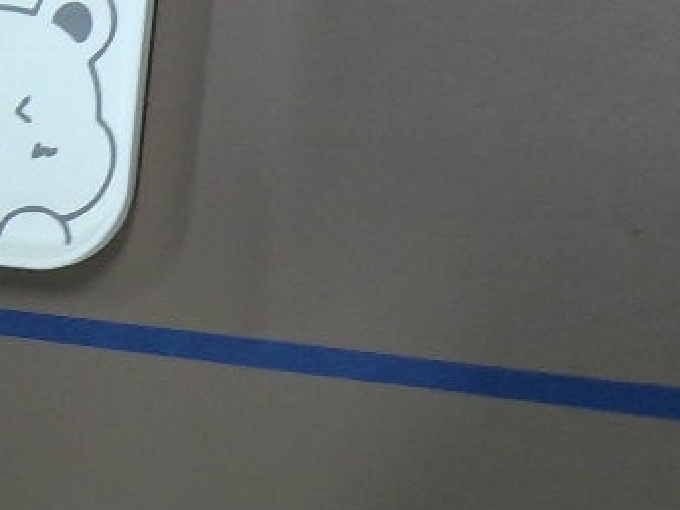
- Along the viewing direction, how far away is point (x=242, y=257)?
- 31.9 centimetres.
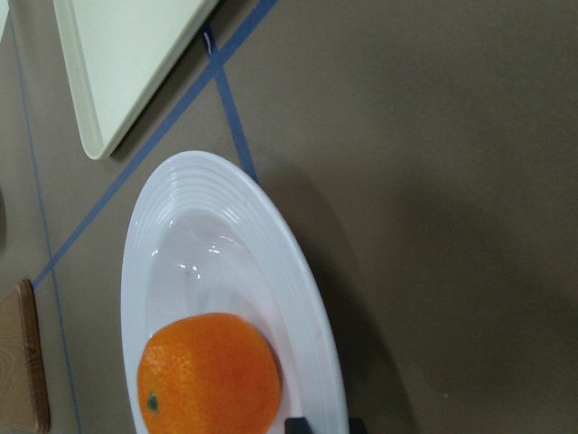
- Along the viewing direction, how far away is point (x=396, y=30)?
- 16.5 centimetres.
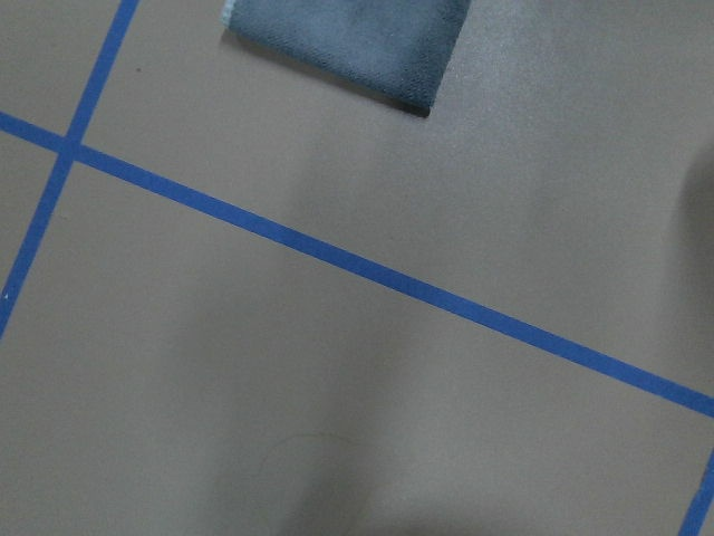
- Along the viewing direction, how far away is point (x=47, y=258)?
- 29.5 centimetres.
